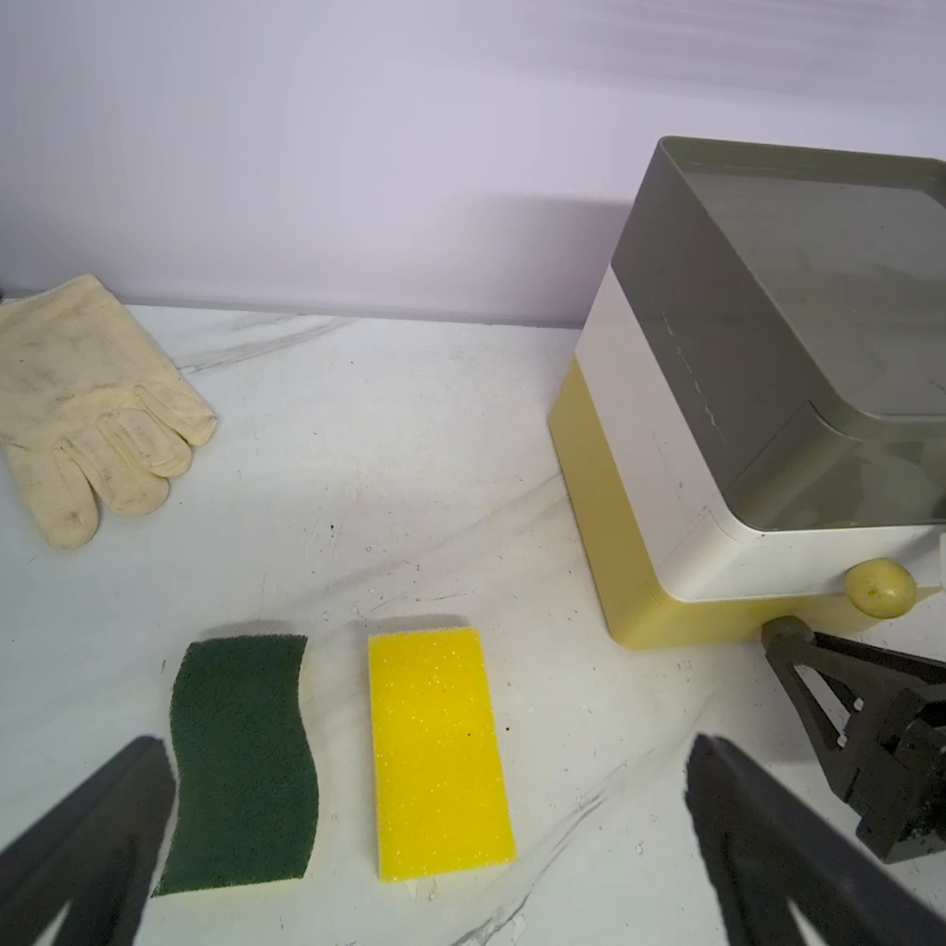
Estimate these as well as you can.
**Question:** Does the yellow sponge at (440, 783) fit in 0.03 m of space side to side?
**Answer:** no

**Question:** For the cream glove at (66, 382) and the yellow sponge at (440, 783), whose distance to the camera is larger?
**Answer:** That's the cream glove.

